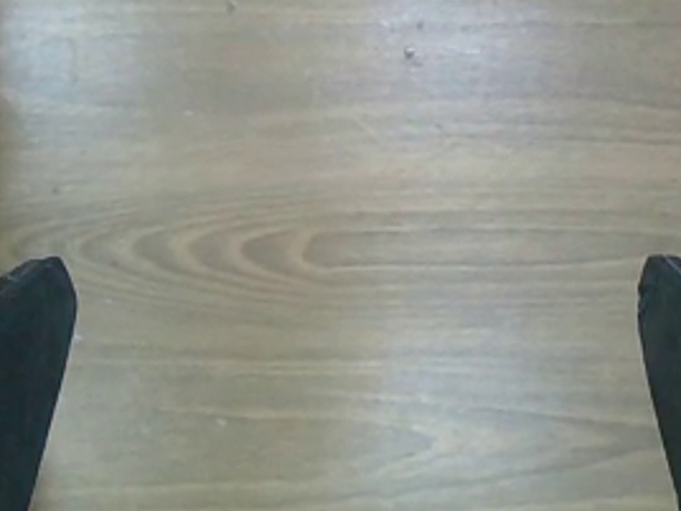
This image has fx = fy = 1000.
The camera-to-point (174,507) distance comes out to 0.40m.
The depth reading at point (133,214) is 0.39m.
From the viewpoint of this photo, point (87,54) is 0.38m away.
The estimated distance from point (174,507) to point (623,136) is 0.23m.
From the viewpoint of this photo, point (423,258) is 0.39m away.
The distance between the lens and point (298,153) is 0.39m.
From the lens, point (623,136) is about 0.39m away.
